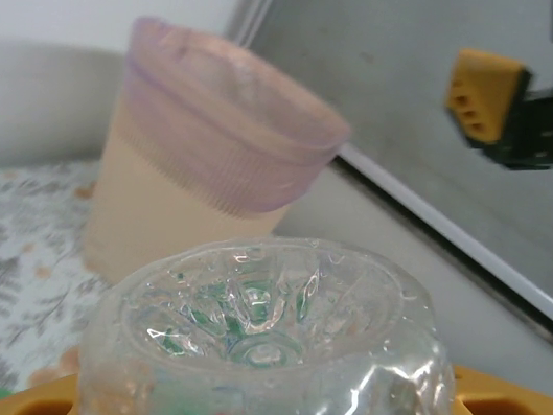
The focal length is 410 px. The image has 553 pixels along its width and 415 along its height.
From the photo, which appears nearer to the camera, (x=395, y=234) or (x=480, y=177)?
(x=480, y=177)

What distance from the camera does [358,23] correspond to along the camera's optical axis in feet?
2.586

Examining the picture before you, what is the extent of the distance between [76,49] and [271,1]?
0.399 metres

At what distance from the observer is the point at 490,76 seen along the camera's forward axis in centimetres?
27.5

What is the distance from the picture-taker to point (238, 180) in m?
0.401

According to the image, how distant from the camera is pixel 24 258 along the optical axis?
0.493 metres

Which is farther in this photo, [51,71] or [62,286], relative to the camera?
[51,71]

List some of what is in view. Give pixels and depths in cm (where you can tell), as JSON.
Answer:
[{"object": "bin", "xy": [194, 182], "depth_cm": 41.4}, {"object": "clear bottle", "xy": [256, 392]}]

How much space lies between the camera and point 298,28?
0.846m

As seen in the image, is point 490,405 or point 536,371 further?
point 536,371

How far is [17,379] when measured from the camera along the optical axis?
0.381 meters

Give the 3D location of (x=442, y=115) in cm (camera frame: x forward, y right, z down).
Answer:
(74.7, 29.5, -16.3)

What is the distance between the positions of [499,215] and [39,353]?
28.65 inches

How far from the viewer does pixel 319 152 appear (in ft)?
1.375

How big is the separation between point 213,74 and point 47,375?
0.432m

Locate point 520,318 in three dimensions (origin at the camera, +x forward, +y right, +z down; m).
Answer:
(0.758, 0.447, 0.204)

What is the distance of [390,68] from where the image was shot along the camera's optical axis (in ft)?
2.545

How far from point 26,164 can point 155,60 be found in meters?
0.431
